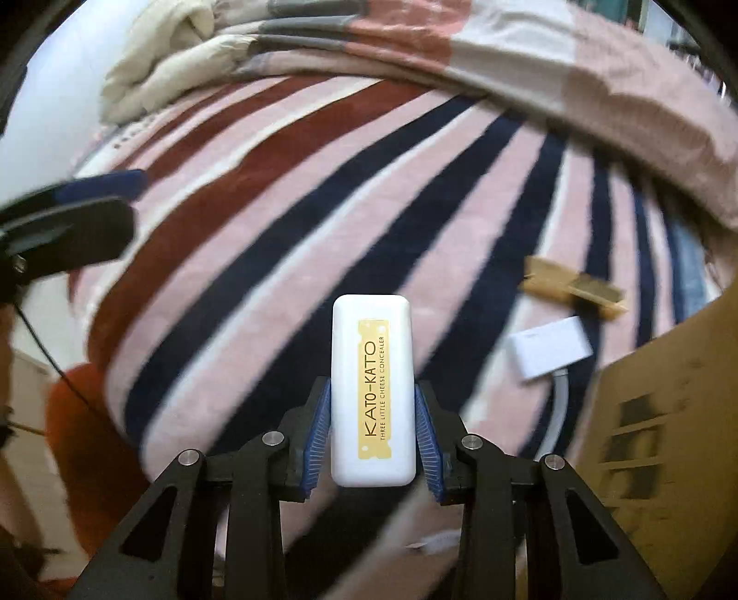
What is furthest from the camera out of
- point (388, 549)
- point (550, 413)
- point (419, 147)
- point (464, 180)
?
point (419, 147)

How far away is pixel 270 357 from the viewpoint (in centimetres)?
14.9

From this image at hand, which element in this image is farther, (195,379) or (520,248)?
(520,248)

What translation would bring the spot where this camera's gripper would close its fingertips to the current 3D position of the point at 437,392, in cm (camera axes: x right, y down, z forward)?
(3.5, 0.4, 1.2)

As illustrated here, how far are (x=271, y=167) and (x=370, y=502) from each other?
0.854 feet

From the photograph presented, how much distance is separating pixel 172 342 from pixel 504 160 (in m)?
0.320

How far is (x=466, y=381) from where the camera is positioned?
14.3cm

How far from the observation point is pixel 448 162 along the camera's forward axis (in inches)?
8.73

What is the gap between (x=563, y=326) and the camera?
143mm

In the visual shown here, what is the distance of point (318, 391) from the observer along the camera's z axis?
0.103 metres

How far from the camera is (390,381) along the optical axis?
0.111 metres

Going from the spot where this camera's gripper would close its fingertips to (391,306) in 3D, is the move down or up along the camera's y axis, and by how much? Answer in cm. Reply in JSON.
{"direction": "up", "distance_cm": 4.0}

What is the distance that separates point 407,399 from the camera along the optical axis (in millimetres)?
109

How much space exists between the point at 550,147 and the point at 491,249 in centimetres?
22.6

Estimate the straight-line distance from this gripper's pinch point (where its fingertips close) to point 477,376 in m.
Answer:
0.060

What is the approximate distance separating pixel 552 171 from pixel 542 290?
0.175m

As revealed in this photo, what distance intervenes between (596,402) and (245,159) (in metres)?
0.348

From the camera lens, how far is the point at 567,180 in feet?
0.730

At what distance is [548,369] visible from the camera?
134 millimetres

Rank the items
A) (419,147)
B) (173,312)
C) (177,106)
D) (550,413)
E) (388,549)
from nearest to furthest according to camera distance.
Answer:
(388,549) → (550,413) → (173,312) → (419,147) → (177,106)

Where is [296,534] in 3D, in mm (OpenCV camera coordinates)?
(-36, 111, 109)

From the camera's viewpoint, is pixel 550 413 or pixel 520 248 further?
pixel 520 248

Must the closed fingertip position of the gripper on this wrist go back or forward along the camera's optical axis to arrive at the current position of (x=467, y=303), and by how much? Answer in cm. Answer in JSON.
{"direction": "forward", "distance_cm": 3.3}

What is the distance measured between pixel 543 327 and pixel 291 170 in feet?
0.744

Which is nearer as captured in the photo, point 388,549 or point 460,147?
point 388,549

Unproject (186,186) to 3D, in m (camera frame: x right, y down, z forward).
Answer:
(-0.179, -0.126, 0.219)

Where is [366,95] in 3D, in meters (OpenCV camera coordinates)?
(-0.001, -0.285, 0.292)
